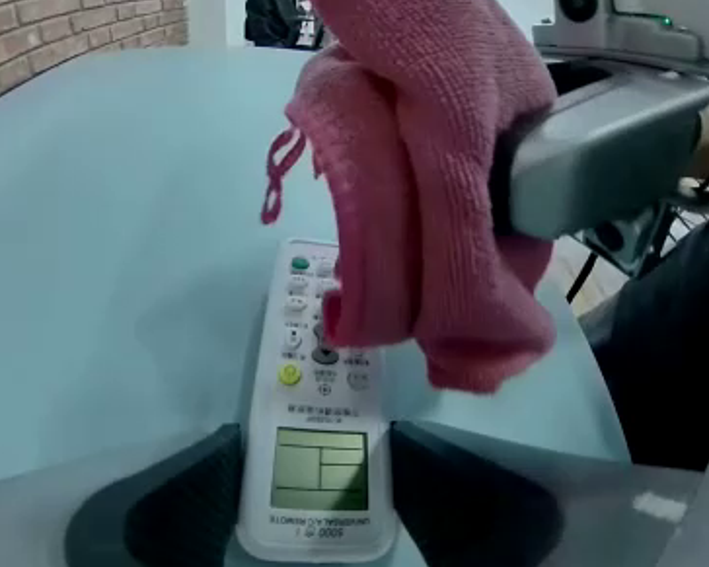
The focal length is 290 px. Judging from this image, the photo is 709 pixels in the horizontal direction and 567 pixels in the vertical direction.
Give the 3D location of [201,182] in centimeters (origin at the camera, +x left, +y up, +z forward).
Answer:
(10.8, 7.3, 18.7)

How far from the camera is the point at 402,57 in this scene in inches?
2.45

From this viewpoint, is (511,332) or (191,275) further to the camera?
(191,275)

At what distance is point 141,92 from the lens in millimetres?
282

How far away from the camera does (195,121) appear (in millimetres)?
245

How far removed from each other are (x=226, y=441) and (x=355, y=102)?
0.091m

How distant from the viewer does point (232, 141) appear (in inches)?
9.05

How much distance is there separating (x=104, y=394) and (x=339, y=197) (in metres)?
0.121

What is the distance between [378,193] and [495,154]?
3.5 cm

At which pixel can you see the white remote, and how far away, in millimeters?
(310,375), 80 millimeters

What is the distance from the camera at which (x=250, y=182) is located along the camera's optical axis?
0.197 m

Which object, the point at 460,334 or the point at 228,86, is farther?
the point at 228,86

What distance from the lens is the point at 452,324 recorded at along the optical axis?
0.094 metres

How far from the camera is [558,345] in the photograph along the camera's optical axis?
0.167m

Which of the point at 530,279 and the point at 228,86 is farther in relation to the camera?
the point at 228,86

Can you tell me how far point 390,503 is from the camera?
6.6 centimetres

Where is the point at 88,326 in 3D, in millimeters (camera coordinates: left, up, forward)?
(124, -21, 105)

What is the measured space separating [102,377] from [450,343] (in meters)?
0.141
